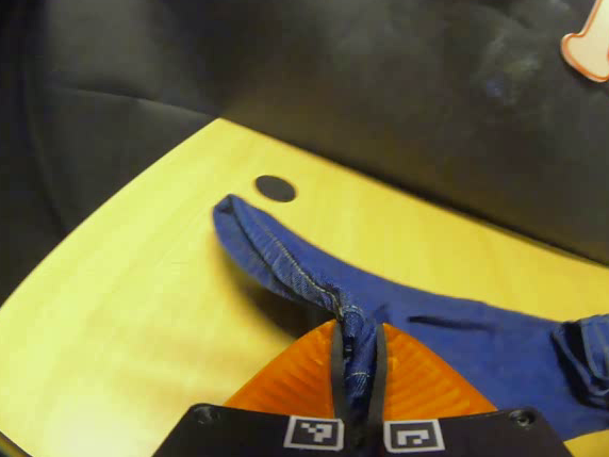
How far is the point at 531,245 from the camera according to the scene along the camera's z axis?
0.501 m

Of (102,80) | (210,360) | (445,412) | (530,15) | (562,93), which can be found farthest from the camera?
(102,80)

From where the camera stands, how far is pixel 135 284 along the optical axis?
0.730ft

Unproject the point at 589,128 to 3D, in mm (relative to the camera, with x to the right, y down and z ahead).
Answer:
(429, -163, 362)

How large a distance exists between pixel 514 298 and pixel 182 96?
551mm

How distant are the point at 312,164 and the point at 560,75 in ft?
1.280

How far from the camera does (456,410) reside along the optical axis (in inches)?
3.11

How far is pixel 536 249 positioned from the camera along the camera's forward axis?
49.4cm

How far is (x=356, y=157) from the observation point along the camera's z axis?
471 mm

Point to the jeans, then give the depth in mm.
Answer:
(474,342), 246 mm

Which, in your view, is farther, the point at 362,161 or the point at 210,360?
the point at 362,161

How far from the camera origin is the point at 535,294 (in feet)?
1.250

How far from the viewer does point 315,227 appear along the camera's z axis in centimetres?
35.7

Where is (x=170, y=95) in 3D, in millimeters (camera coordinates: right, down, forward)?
(-206, -211, 441)

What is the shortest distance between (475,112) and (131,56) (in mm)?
507

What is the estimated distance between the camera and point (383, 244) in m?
0.374

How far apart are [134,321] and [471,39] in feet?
1.567

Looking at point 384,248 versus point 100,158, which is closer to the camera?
point 384,248
